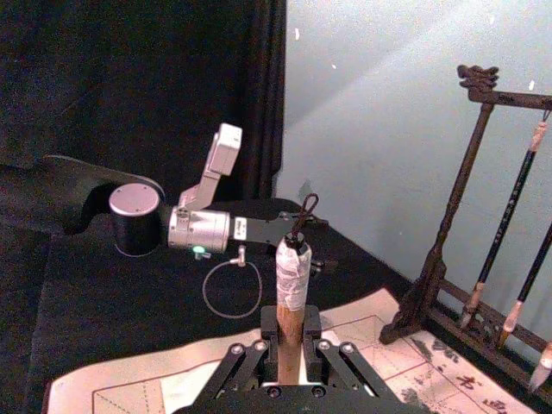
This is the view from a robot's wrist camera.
At what distance from the camera does the point at (192, 59) appear (centimetres)? Number only.
Answer: 89.6
i need the depth for the point at (387, 380)
Give it in centimetres. Number only.
Answer: 41.8
The point at (391, 134) is how far from the camera (centimetres)? Number only.
Answer: 66.8
From where this photo was taken, how far away is the point at (384, 194) (centimetres)? Number only.
Answer: 69.8
Distance of the point at (79, 221) from camera < 83 cm? (yes/no)
Answer: yes
Please compute the straight-line distance between the point at (425, 285) and the point at (192, 59). Give it in centimetres. Number only.
Answer: 78.6
